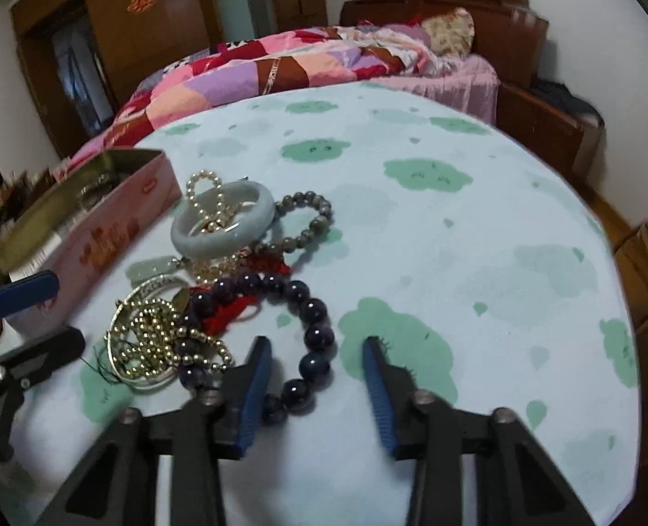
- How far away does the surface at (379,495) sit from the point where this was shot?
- 3.1 inches
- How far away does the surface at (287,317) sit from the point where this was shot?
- 5.6 inches
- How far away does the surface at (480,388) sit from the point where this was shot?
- 4.0 inches
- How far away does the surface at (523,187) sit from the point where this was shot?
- 7.3 inches
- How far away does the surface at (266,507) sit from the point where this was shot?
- 3.1 inches
